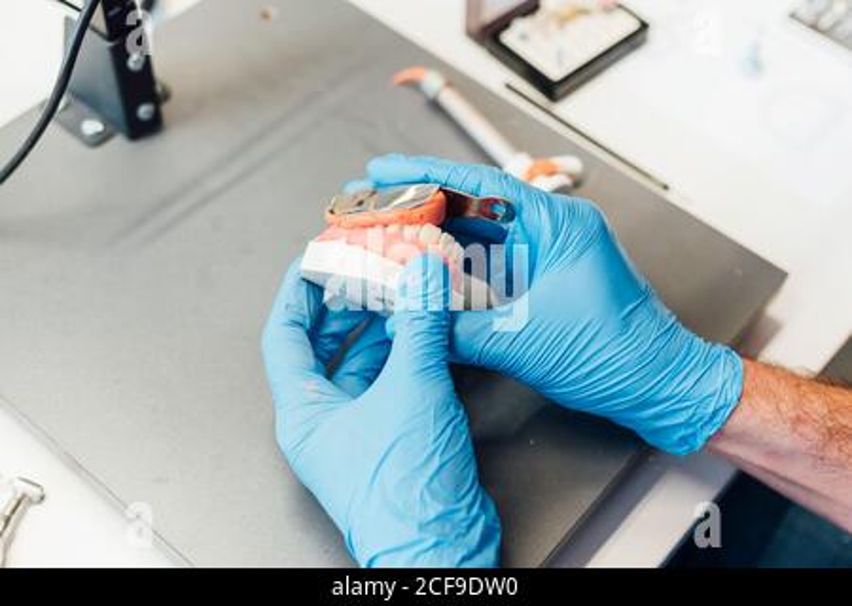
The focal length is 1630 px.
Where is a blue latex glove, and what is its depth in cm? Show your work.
Location: (587, 319)
Edge pixels: (390, 156), (712, 432)
Span in pixels = √((712 − 390)² + (432 − 156)²) = 424 px
Actual span ≈ 16.0 cm
Distance = focal length × actual span ÷ span in pixels = 1630 × 16.0 ÷ 424 = 61.5 cm
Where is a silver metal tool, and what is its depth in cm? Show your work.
Location: (419, 203)
Edge pixels: (330, 203), (514, 207)
Span in pixels = √((514 − 330)² + (207 − 203)²) = 184 px
Actual span ≈ 6.8 cm
Distance = focal length × actual span ÷ span in pixels = 1630 × 6.8 ÷ 184 = 60.2 cm
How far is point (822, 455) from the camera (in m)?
0.635
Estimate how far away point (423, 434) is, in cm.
58.2
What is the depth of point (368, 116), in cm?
71.8
